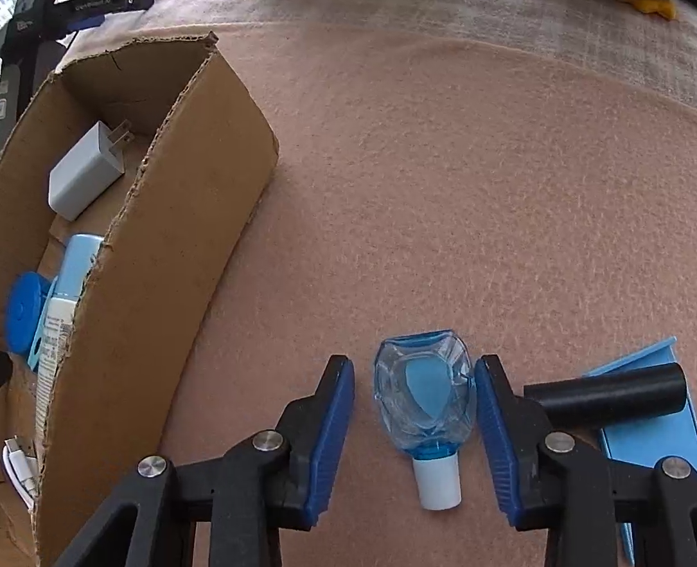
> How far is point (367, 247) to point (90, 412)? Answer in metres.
0.113 metres
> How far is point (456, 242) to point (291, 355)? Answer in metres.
0.072 metres
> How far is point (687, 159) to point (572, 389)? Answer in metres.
0.120 metres
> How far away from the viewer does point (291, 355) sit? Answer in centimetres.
14.2 centimetres
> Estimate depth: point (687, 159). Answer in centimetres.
11.9 centimetres
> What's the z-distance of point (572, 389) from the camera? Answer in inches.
3.9 inches
